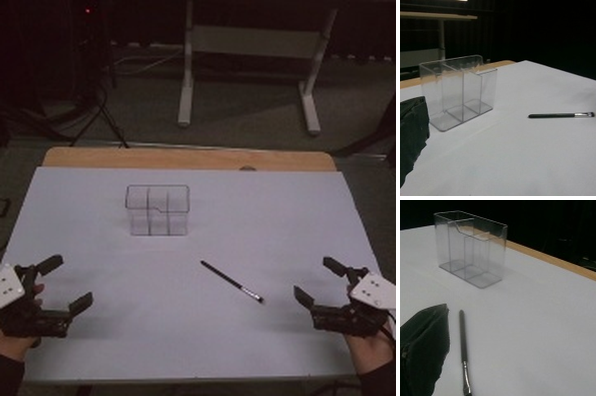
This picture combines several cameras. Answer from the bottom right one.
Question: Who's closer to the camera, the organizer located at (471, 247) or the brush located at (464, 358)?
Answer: Pretty sure it's the brush.

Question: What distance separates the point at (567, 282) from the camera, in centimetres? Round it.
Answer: Approximately 43 centimetres.

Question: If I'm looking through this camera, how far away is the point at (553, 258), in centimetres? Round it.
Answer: It's 59 centimetres away.

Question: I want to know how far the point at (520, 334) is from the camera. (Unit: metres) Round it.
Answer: Somewhere near 0.29 metres.

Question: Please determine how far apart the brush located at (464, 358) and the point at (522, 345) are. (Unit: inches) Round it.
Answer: Just about 3 inches.

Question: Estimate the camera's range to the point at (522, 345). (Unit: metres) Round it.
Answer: I'd estimate 0.28 metres.

